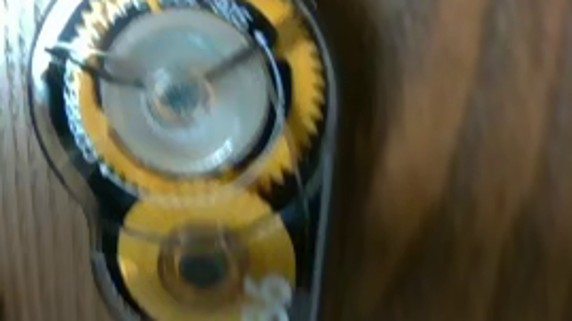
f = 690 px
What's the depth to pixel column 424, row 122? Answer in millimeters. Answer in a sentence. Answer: The distance from the camera to pixel column 424, row 122 is 115 millimeters.
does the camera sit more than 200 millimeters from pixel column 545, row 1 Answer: no
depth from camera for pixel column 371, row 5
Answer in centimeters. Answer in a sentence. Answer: The distance from the camera to pixel column 371, row 5 is 11.0 centimeters.
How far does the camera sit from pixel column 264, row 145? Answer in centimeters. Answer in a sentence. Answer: The distance from the camera to pixel column 264, row 145 is 10.6 centimeters.
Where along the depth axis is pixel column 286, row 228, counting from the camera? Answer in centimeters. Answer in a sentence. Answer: The distance from the camera to pixel column 286, row 228 is 10.8 centimeters.
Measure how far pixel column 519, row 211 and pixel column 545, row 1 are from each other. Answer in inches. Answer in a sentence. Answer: In the real scene, pixel column 519, row 211 and pixel column 545, row 1 are separated by 1.3 inches, point to point.
